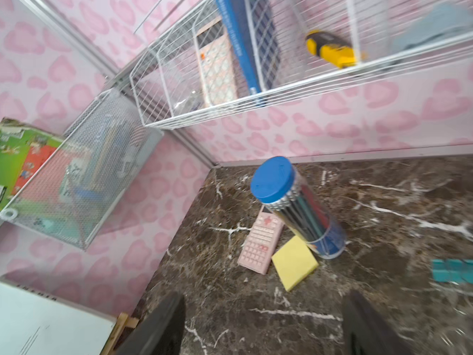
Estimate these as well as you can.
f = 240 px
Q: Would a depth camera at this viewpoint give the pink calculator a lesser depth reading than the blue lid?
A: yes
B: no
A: B
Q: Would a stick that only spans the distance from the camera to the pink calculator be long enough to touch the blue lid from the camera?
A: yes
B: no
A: A
